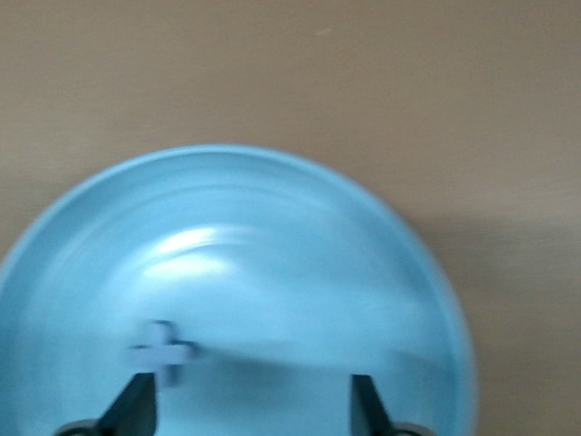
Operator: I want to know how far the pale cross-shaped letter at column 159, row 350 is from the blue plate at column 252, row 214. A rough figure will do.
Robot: 71 millimetres
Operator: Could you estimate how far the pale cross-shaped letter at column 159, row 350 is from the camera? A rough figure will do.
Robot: 184 millimetres
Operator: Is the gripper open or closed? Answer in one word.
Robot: Open
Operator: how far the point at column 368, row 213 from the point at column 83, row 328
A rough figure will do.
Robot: 132 millimetres
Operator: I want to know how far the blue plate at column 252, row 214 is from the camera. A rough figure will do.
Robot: 187 millimetres
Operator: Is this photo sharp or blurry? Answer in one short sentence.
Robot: The photo is blurry.
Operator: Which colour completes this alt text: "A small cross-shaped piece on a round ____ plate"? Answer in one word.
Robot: Blue
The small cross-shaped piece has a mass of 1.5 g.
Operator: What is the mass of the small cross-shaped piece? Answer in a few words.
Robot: 1.5 g
